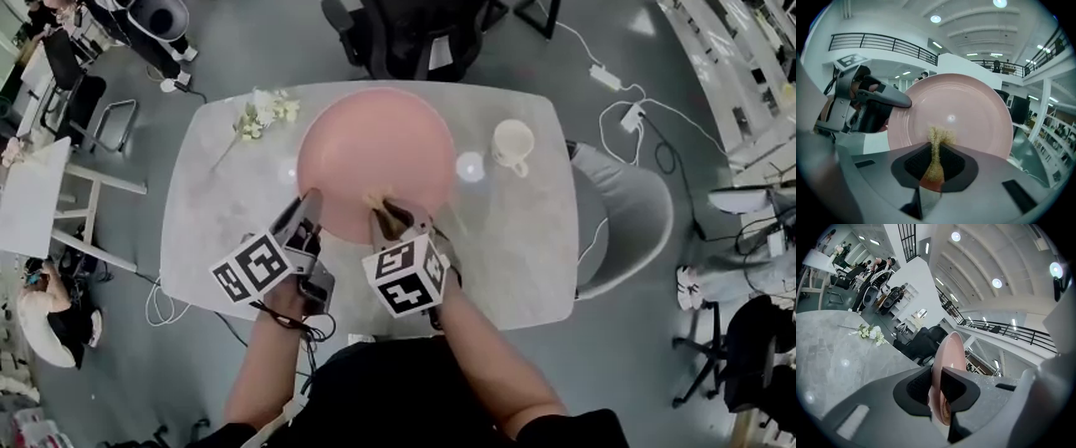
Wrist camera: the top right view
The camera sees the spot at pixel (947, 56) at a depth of 10.7 ft.
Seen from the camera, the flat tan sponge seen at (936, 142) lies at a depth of 0.3 ft.
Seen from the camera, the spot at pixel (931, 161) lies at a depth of 0.3 ft.
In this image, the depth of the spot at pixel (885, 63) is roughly 7.9 ft.
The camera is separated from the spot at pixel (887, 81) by 15.9 ft.
